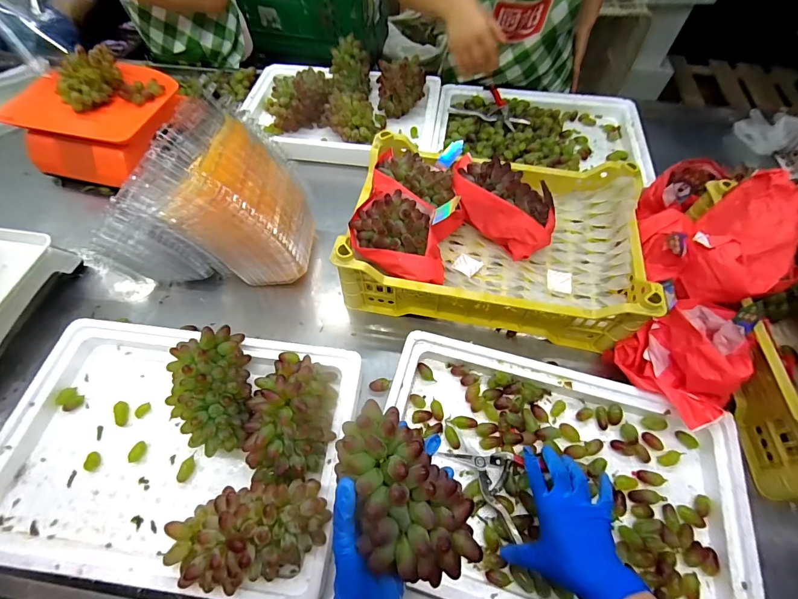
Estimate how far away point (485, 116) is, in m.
0.83
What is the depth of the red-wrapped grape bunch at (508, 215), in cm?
62.7
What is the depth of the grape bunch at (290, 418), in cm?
47.4
